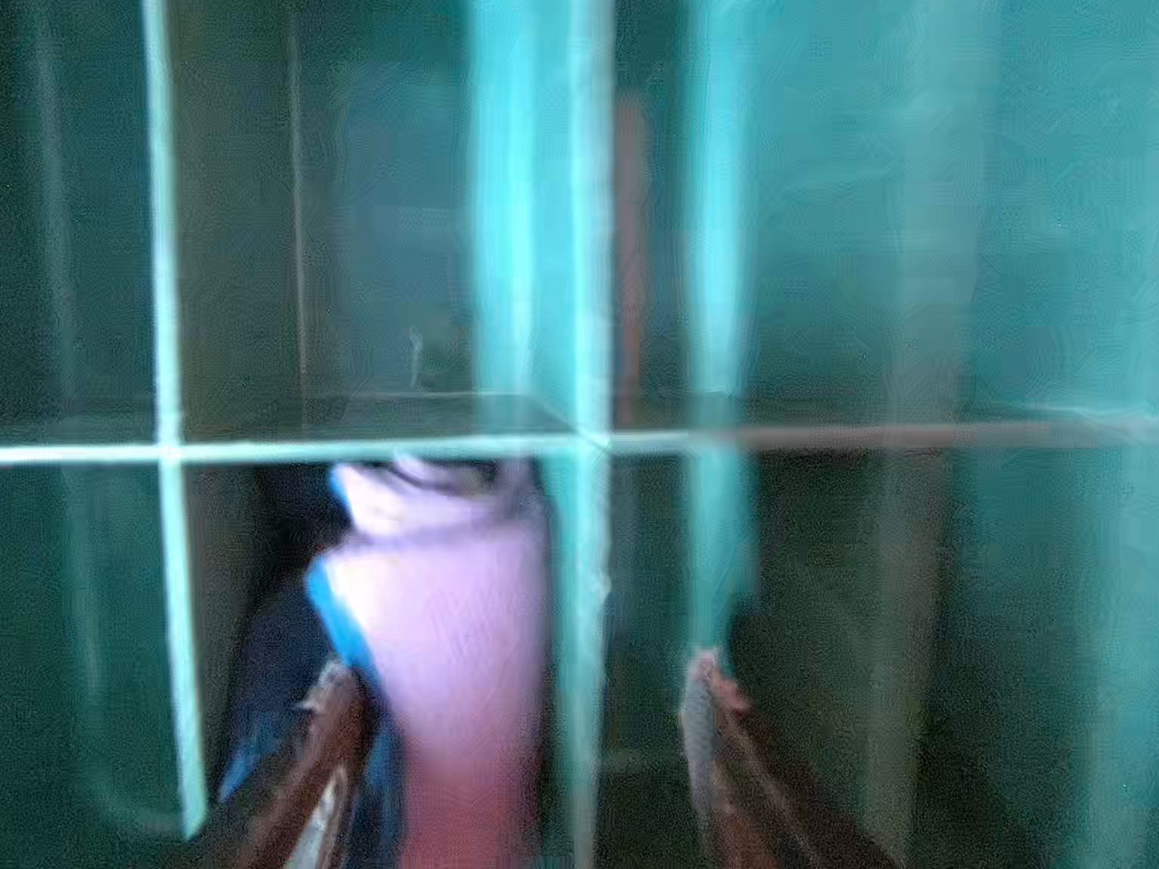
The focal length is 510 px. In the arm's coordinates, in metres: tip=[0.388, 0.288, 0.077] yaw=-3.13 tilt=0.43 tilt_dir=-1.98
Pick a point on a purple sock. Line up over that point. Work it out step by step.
Purple sock: pixel (454, 589)
Spot straight below the gripper: (520, 692)
Error right in the image ≈ -0.012 m
Error up in the image ≈ 0.021 m
Image right, in the arm's axes = (cos(yaw), sin(yaw)) = (cos(-3.13), sin(-3.13)) = (-1.000, -0.012)
Image up, in the arm's axes = (-sin(yaw), cos(yaw)) = (0.012, -1.000)
Move = error right * image right + error up * image up = -0.012 * (-1.000, -0.012) + 0.021 * (0.012, -1.000) = (0.012, -0.021) m
New position = tip + move = (0.388, 0.288) + (0.012, -0.021) = (0.400, 0.267) m
Distance to move = sqrt(0.012^2 + (-0.021)^2) = 0.024 m
Lined up to begin with (within 0.02 m)? 0.024 >= 0.02, so no
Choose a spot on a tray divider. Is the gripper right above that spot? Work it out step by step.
Tray divider: pixel (579, 512)
Spot straight below the gripper: (520, 692)
Error right in the image ≈ 0.008 m
Error up in the image ≈ 0.035 m
Image right, in the arm's axes = (cos(yaw), sin(yaw)) = (cos(-3.13), sin(-3.13)) = (-1.000, -0.012)
Image up, in the arm's axes = (-sin(yaw), cos(yaw)) = (0.012, -1.000)
Move = error right * image right + error up * image up = 0.008 * (-1.000, -0.012) + 0.035 * (0.012, -1.000) = (-0.008, -0.035) m
New position = tip + move = (0.388, 0.288) + (-0.008, -0.035) = (0.380, 0.253) m
Distance to move = sqrt((-0.008)^2 + (-0.035)^2) = 0.036 m
Lined up (within 0.02 m)? 0.036 >= 0.02, so no
